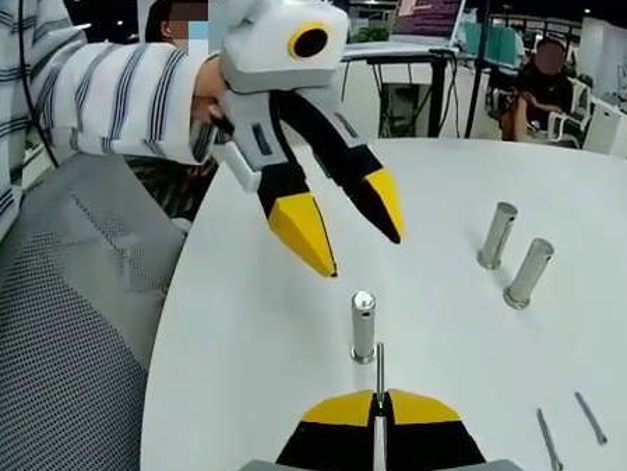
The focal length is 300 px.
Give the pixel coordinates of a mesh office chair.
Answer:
(55, 380)

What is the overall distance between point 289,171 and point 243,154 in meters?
0.029

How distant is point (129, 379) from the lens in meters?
0.207

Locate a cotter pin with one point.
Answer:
[380, 372]

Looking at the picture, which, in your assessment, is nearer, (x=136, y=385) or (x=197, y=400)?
(x=197, y=400)

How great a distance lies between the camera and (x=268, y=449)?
0.150 m

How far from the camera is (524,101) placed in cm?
141.8

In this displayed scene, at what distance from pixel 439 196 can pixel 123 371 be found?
1.328 feet

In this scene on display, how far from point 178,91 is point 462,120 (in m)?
1.981

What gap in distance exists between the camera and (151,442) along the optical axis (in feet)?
0.500

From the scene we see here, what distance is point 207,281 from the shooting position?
0.276 metres

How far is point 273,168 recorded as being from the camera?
16.4 cm

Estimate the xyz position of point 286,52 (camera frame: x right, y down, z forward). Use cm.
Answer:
(-2.1, -11.0, 15.4)

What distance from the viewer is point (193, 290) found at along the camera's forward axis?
26.9 cm

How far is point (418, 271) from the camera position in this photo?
10.06 inches

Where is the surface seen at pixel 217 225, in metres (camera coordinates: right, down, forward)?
(-0.118, -0.013, 0.349)

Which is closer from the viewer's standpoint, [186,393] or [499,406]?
[499,406]

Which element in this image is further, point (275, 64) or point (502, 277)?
point (502, 277)

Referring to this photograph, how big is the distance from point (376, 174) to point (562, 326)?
0.209 meters
